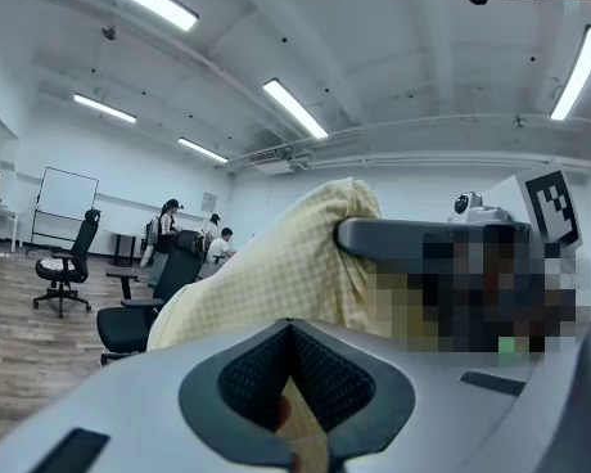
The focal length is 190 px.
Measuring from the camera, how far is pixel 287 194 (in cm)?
493.6

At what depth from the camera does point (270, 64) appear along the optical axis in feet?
7.79

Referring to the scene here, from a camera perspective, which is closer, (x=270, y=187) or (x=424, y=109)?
(x=424, y=109)

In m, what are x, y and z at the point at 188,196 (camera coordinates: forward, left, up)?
(5.198, 3.168, 1.186)

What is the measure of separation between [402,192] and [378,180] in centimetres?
54.9

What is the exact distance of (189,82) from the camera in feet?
8.59

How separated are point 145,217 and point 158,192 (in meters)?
0.77

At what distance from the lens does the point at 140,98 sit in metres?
2.75

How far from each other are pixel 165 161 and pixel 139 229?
6.454 ft

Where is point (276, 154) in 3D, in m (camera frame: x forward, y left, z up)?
(4.149, 0.412, 1.844)

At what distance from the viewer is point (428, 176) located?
10.201 ft

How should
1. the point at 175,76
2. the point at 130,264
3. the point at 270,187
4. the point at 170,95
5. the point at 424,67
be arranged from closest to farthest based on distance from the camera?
1. the point at 424,67
2. the point at 175,76
3. the point at 170,95
4. the point at 130,264
5. the point at 270,187

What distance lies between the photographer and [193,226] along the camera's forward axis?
5.50 m

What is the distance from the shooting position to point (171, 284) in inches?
50.89

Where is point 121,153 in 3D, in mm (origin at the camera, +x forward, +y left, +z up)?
(3464, 4200, 1979)

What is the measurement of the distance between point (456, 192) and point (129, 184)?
23.007ft

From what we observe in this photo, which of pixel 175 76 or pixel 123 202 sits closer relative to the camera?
pixel 175 76

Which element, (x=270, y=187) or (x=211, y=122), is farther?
(x=270, y=187)

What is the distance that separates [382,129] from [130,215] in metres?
6.17

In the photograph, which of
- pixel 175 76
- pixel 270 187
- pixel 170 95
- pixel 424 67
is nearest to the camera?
pixel 424 67

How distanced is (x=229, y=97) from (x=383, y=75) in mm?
2648

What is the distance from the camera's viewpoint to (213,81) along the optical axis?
2487mm

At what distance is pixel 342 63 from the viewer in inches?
89.80
